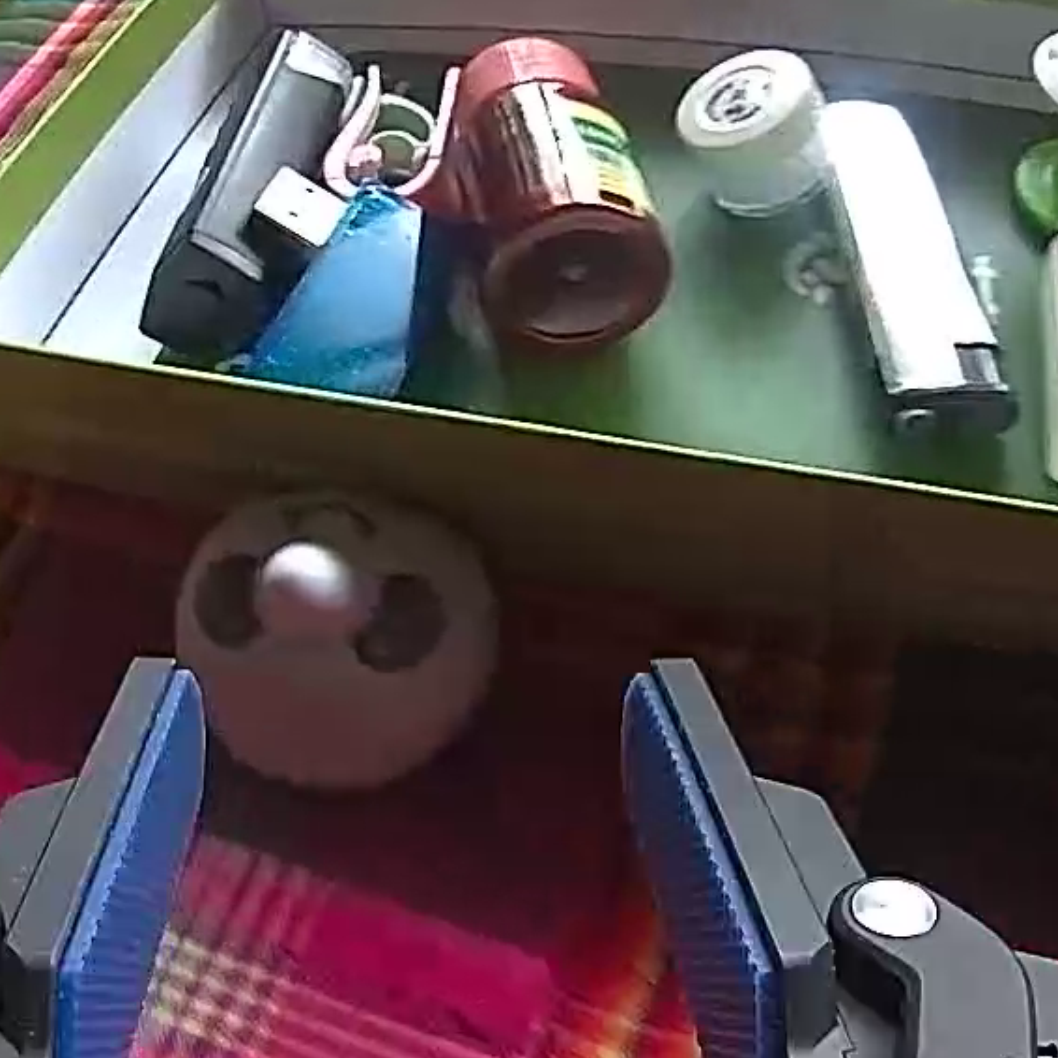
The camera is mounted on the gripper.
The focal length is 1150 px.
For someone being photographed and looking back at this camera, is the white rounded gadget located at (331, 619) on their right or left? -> Right
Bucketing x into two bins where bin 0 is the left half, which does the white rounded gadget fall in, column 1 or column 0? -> Column 0
